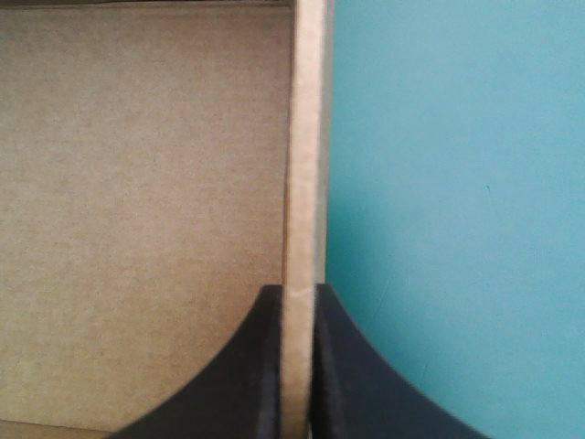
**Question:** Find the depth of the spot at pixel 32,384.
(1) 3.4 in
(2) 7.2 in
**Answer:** 2

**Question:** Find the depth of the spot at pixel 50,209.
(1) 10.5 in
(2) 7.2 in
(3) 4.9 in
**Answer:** 2

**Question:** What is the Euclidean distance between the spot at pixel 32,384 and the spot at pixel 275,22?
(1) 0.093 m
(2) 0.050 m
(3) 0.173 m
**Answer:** 3

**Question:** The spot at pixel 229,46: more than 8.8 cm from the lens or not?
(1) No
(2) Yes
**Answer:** 2

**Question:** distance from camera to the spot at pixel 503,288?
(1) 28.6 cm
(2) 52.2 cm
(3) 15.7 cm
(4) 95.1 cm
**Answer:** 1

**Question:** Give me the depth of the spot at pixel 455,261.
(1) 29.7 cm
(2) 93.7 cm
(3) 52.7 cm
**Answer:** 1

